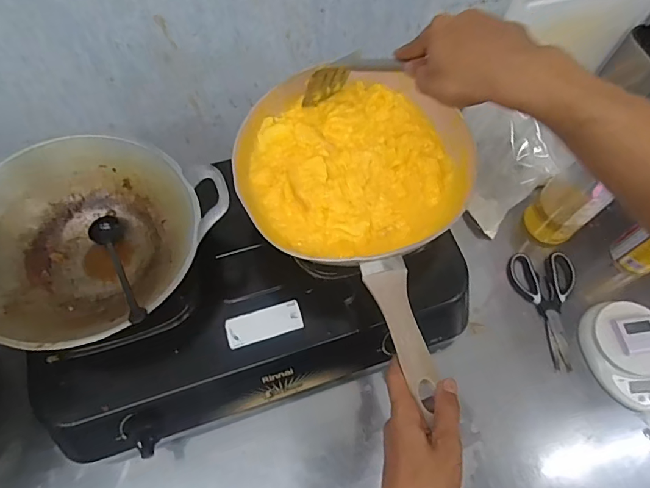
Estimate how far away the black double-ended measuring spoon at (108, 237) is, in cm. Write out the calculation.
Opposite edges: (99, 217), (146, 315)
Physical size across the line of sight ≈ 13.3 cm
Size in pixels = √((146 - 99)² + (315 - 217)²) = 109 px
Focal length ≈ 440 px
Distance = focal length × physical size / size in pixels = 440 × 13.3 / 109 = 53.7 cm
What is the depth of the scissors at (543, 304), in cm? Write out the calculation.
Opposite edges: (556, 251), (556, 370)
Physical size across the line of sight ≈ 18.6 cm
Size in pixels = 370 - 251 = 119 px
Distance = focal length × physical size / size in pixels = 440 × 18.6 / 119 = 68.8 cm
